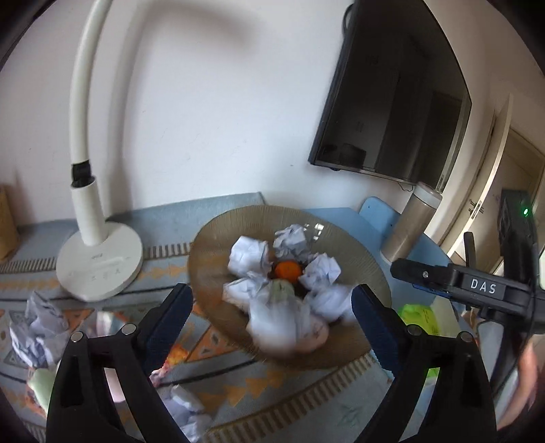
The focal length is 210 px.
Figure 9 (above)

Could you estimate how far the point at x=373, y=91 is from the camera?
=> ~27.8 cm
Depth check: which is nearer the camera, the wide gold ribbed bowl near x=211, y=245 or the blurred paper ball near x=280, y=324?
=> the blurred paper ball
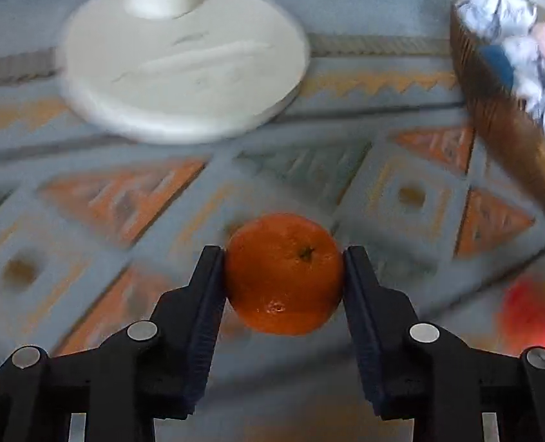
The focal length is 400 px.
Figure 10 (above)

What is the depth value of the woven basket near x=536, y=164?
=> ~17.4 cm
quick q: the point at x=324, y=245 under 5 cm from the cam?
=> no
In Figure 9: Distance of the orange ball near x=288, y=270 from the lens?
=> ~29.7 cm
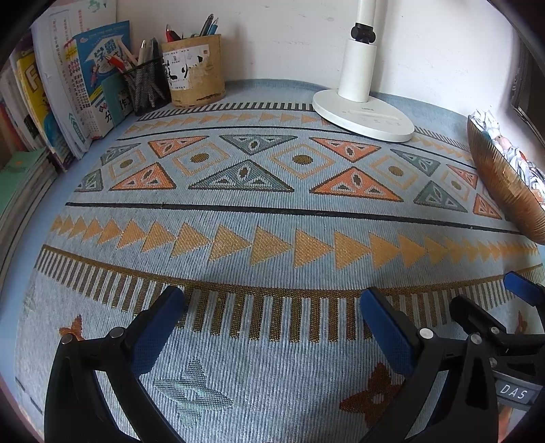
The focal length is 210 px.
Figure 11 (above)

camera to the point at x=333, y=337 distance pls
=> ~9.7 cm
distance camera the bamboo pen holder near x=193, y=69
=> ~22.4 cm
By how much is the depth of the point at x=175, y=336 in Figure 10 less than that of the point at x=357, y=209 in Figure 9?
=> 58.0 cm
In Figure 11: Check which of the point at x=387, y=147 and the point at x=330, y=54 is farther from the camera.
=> the point at x=330, y=54
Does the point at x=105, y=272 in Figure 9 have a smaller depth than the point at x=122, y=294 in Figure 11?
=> no
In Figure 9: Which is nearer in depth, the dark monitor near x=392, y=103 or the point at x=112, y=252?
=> the point at x=112, y=252
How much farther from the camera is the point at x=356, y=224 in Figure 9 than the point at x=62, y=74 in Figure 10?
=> 36.6 cm
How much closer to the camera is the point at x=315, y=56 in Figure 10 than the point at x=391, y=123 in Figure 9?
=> 8.7 cm
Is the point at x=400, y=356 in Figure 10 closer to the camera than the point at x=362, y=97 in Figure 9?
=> yes
